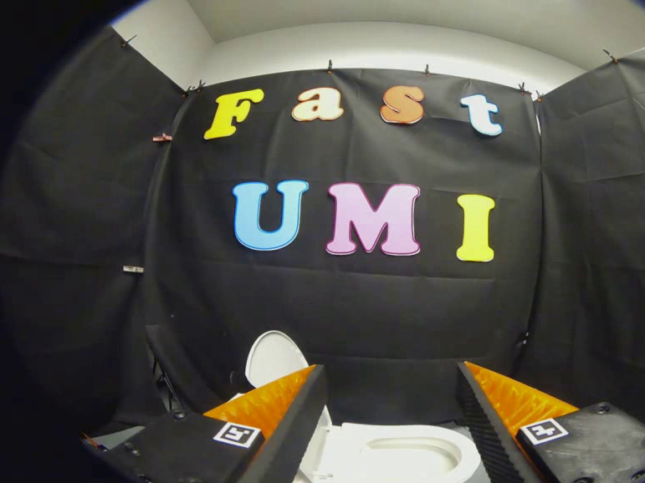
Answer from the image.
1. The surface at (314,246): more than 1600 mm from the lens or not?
No.
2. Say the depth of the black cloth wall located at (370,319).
957 mm.
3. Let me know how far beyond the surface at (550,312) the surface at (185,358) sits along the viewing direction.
228 mm.
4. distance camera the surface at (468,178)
983 mm.
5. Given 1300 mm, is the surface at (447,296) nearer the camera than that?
Yes.
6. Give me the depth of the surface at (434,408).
875 mm.
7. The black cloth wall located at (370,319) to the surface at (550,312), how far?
765 mm.
